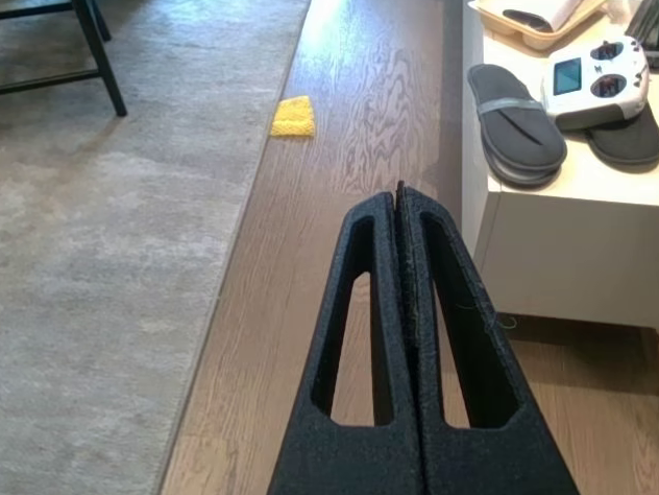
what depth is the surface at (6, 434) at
It's 1.160 meters away.
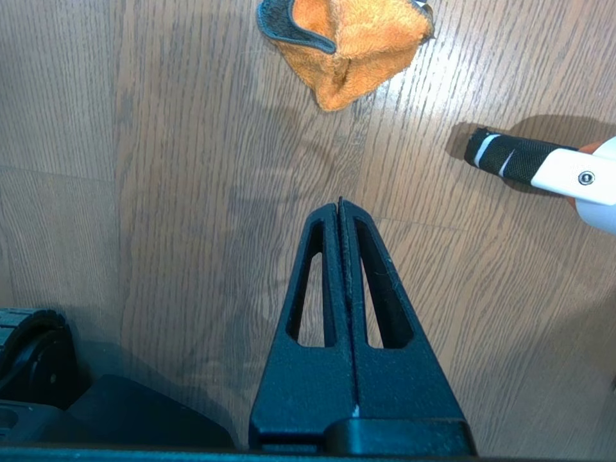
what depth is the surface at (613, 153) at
It's 0.292 meters away.
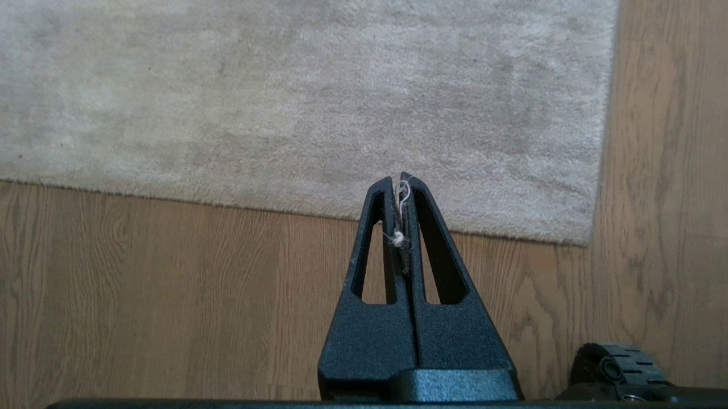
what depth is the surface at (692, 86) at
It's 0.579 meters away.
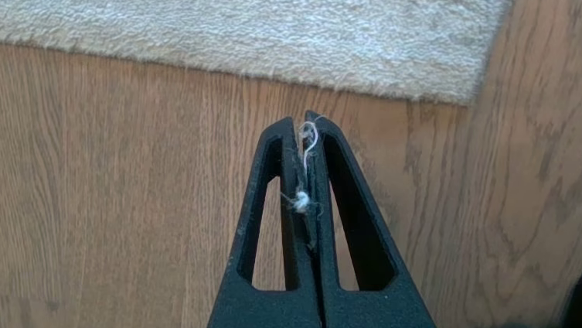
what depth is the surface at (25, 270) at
It's 0.516 meters away.
